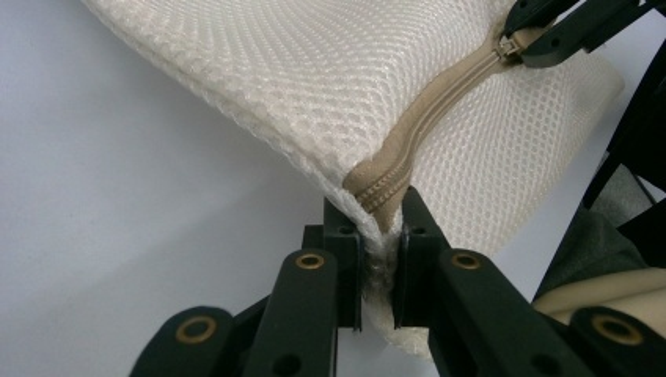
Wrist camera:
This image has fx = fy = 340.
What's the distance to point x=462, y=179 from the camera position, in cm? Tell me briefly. Point x=462, y=179 has a depth from the camera of 12.7 centimetres.
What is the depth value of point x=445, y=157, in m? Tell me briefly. The distance between the lens and point x=445, y=157 is 0.126 metres.
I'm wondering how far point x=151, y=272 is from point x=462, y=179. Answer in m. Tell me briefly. As the crow flies, point x=462, y=179 to point x=151, y=272 is 0.108 metres.
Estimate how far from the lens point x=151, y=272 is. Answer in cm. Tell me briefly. Point x=151, y=272 has a depth from the camera of 9.6 centimetres.
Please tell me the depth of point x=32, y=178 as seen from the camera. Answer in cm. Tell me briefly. The range from the camera to point x=32, y=178 is 9.7 centimetres.
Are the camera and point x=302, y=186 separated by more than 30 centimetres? No.
